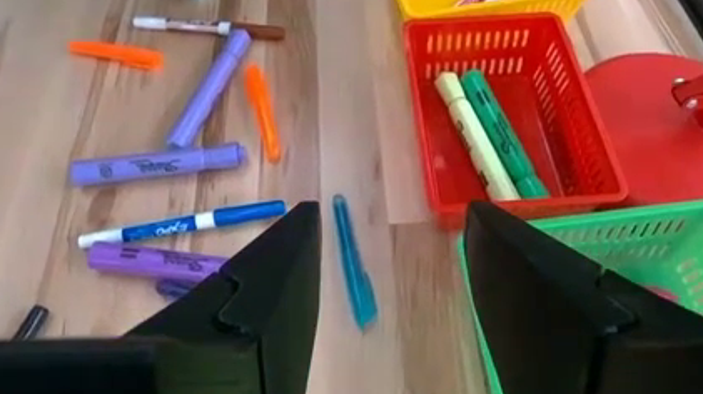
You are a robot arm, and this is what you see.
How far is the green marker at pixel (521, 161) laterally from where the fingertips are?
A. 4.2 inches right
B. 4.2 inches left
A
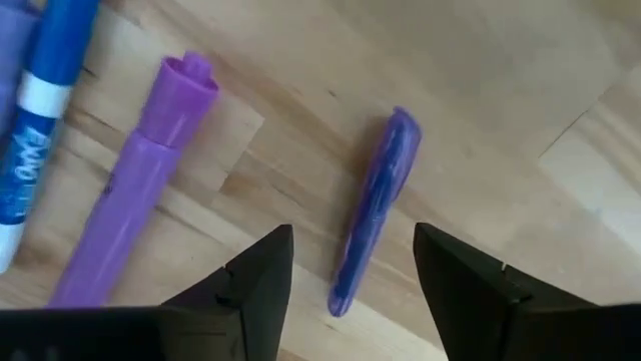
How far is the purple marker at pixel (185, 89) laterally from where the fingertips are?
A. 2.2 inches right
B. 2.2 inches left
B
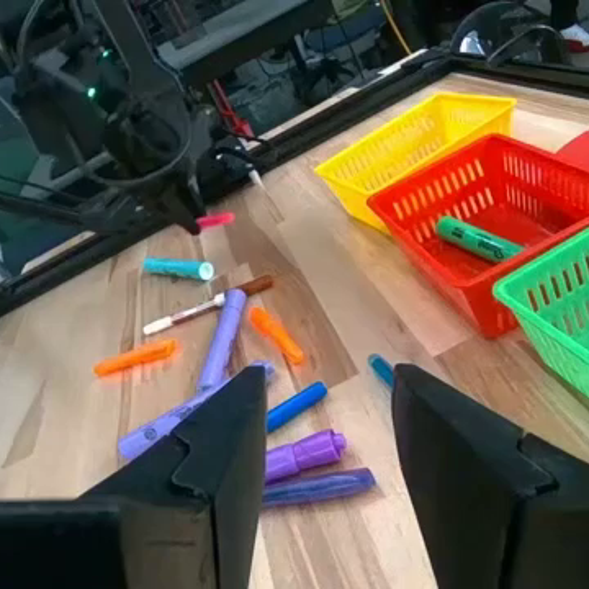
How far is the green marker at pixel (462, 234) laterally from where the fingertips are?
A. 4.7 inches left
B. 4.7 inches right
B
